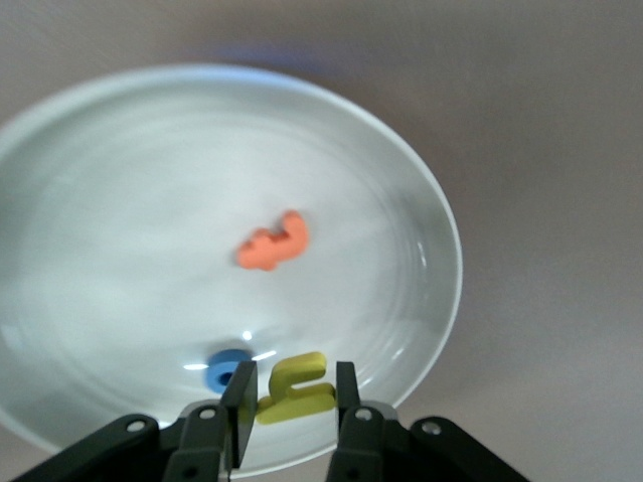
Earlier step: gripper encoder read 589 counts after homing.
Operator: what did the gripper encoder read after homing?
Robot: It read 589 counts.
Operator: quick q: the surface at (493, 310) farther from cam than the beige plate seen at (422, 191)? Return a boolean.
Robot: true
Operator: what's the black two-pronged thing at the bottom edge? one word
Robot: gripper
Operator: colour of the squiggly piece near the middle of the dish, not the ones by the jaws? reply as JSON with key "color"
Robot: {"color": "orange"}
Operator: Report the depth value at the surface at (492, 345). No need to be exact.
Robot: I'd say 0.23 metres.
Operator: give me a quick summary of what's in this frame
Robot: A black two-jaw gripper is at a yellow piece by the near side of a shallow white dish, with a small orange piece and a blue piece also in the dish.
